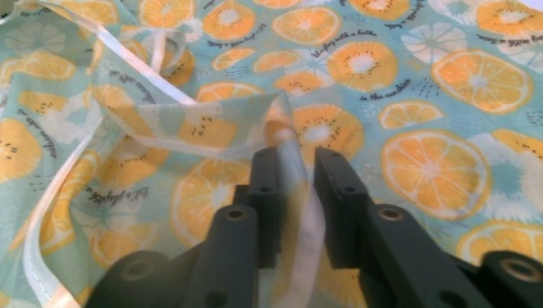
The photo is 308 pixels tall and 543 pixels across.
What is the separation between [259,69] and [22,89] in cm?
16.3

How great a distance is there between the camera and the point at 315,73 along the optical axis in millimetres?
179

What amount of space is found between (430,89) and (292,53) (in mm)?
91

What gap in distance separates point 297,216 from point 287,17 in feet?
0.620

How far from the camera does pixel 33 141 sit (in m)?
0.169

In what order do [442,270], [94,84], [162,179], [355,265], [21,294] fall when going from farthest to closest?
1. [94,84]
2. [162,179]
3. [21,294]
4. [355,265]
5. [442,270]

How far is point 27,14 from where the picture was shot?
0.231 metres

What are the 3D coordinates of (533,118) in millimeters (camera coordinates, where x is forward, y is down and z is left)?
(144, -18, -136)

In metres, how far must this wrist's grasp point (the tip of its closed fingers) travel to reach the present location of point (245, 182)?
0.026

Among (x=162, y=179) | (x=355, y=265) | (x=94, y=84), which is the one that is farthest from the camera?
(x=94, y=84)

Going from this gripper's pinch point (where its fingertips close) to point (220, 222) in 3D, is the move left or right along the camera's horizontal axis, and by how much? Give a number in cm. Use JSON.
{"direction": "left", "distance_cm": 2.1}

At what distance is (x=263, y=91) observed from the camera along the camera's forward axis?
6.82 inches

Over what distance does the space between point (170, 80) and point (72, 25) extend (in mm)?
116

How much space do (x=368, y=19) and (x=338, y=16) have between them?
23mm

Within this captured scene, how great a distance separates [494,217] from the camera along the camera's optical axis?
0.118m

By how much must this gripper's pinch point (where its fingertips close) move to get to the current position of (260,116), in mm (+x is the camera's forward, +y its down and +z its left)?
(28, -25, 14)

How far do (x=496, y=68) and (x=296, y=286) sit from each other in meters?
0.178

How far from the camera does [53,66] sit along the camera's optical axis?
210 millimetres

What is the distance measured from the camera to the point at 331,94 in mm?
168

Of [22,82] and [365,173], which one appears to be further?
[22,82]

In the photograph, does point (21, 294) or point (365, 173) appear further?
point (365, 173)

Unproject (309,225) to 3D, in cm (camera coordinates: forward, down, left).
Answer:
(8.3, 2.1, -1.1)

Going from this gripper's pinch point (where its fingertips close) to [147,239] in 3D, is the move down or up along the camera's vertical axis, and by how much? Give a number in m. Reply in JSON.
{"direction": "down", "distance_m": 0.028}

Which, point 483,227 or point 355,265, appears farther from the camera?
point 483,227

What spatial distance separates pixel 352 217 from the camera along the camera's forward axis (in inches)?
2.86

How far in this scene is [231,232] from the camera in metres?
0.063

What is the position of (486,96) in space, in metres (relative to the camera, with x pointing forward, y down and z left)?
(0.155, -0.032, -0.121)
